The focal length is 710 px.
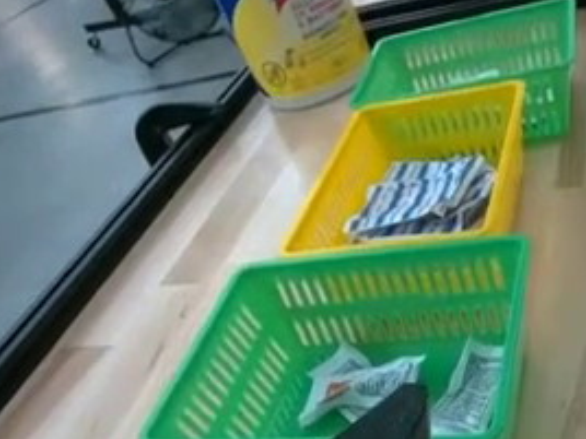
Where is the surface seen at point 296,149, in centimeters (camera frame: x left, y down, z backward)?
(-0.5, -5.7, -61.4)

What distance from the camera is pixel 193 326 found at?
1.510ft

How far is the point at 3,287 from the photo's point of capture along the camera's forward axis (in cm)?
281.3

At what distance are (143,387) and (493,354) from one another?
0.689 feet

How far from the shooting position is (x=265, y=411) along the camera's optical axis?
1.171 ft

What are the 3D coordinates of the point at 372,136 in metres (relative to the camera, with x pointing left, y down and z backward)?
(-0.054, -0.055, -0.479)

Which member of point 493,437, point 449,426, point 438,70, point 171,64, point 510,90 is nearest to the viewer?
point 493,437

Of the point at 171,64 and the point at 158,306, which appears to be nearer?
the point at 158,306

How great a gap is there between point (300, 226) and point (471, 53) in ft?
0.804

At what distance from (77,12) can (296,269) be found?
17.187 feet

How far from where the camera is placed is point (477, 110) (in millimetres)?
442

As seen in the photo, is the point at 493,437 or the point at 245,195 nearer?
the point at 493,437

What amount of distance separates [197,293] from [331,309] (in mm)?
147

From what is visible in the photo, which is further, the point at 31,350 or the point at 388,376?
the point at 31,350

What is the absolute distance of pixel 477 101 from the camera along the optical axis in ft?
1.444

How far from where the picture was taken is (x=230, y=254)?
0.514m

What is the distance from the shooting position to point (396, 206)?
414 millimetres

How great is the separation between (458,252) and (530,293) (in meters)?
0.065

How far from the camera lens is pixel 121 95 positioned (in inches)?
155.53

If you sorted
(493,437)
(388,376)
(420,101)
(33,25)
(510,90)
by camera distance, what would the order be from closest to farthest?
(493,437) → (388,376) → (510,90) → (420,101) → (33,25)

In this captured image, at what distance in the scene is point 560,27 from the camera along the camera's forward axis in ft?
1.673

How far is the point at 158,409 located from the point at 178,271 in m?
0.214

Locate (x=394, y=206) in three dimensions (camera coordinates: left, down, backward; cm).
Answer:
(-6.0, -0.8, -41.6)
